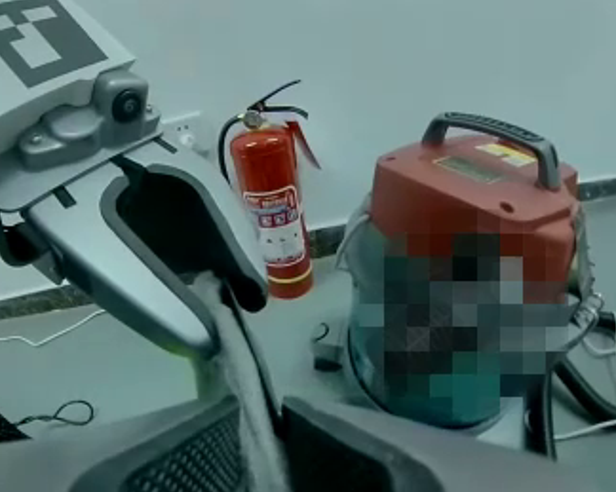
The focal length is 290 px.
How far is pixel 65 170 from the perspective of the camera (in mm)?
94

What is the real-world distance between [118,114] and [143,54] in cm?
52.8

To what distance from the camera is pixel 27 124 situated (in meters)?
0.079

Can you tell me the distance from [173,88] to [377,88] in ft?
1.451

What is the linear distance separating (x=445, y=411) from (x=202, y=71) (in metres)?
0.717

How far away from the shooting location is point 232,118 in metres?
0.518

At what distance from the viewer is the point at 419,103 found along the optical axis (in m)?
0.646

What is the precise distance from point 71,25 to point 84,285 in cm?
12.6

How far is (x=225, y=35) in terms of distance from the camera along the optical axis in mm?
479

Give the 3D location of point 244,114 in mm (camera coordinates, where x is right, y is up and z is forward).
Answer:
(-112, 245, 495)

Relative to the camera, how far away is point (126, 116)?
115mm

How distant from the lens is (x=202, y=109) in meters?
0.546

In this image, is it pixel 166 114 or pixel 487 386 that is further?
pixel 166 114

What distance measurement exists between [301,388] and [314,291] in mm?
269

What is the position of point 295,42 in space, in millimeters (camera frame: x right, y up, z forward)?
(-13, 415, 519)

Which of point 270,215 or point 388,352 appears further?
point 270,215

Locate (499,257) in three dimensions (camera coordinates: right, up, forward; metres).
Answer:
(0.146, -0.007, 0.204)

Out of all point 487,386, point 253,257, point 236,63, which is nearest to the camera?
point 253,257

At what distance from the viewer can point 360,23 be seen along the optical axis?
52.1 cm

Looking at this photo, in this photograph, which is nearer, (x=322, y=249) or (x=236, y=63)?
(x=236, y=63)

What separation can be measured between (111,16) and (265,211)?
1.691 ft

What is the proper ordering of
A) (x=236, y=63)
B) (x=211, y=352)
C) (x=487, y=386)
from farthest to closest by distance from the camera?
(x=236, y=63) > (x=487, y=386) > (x=211, y=352)

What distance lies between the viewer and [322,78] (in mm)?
572
